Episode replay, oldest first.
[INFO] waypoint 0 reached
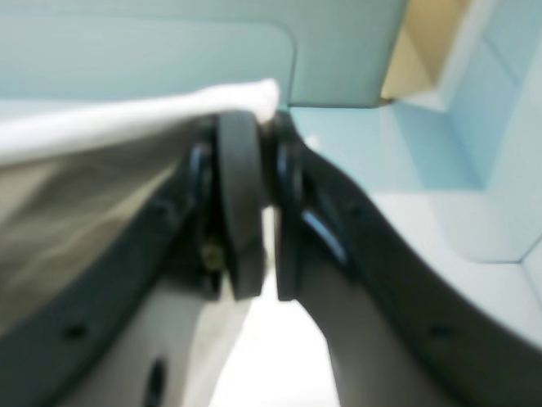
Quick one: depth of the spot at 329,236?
about 8.0 cm

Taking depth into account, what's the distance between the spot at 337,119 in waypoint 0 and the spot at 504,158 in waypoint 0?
about 17.6 cm

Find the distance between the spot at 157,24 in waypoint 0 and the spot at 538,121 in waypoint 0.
about 32.4 cm

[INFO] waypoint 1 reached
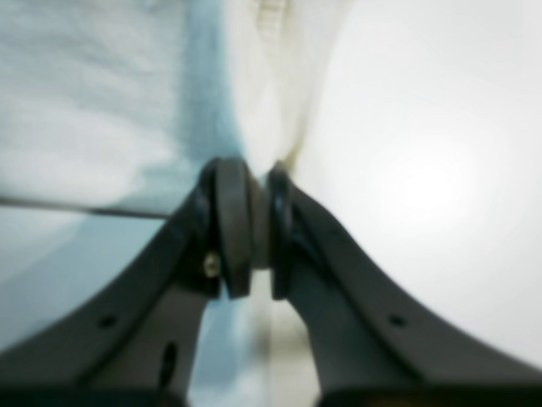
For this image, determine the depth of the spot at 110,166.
about 11.2 cm

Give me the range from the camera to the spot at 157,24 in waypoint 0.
about 39.6 cm

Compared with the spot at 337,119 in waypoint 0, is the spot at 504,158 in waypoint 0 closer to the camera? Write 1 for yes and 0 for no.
1

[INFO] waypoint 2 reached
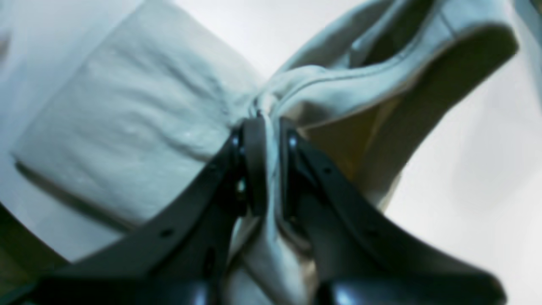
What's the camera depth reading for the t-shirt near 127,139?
about 16.8 cm

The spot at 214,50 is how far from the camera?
about 21.0 cm

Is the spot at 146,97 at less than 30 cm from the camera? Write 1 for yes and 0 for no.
1

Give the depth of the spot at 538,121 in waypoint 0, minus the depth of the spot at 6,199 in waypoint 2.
17.0 cm

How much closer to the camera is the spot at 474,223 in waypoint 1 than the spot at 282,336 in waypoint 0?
20.2 cm

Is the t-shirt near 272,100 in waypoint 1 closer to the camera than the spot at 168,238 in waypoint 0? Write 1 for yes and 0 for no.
0

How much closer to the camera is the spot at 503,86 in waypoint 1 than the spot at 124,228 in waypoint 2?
4.2 cm

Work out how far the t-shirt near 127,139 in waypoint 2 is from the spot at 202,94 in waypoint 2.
about 6.5 cm

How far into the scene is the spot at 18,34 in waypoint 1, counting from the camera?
about 11.1 cm

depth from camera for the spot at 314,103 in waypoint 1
about 11.6 cm

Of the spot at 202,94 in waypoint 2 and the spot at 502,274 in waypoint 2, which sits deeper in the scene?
the spot at 502,274 in waypoint 2

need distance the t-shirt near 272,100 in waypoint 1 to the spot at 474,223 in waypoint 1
about 9.0 cm

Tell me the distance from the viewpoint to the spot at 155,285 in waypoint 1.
about 6.6 cm

